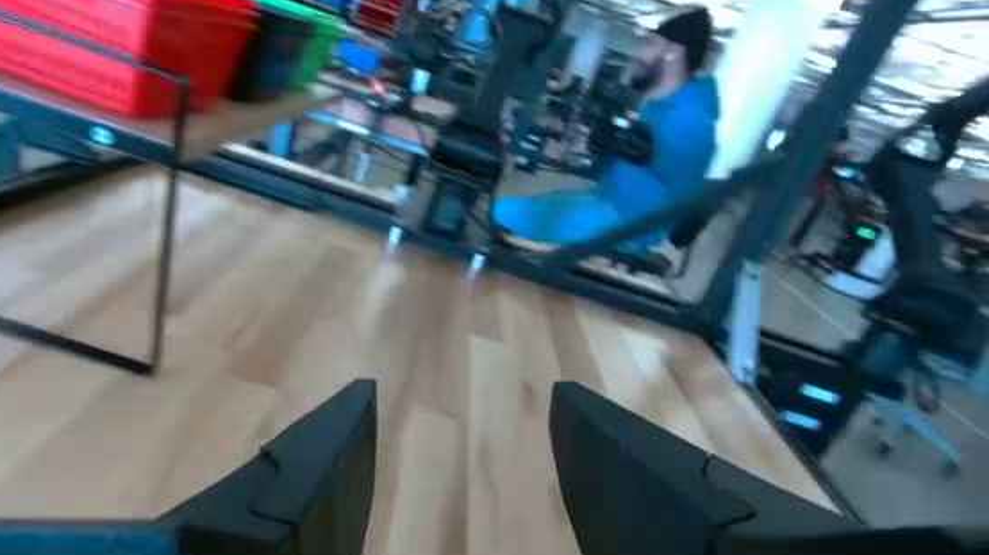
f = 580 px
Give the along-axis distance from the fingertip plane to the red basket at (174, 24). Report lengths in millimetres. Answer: Roughly 232 millimetres.
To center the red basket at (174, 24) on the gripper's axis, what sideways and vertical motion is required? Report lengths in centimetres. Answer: 13.9 centimetres left, then 9.3 centimetres up.
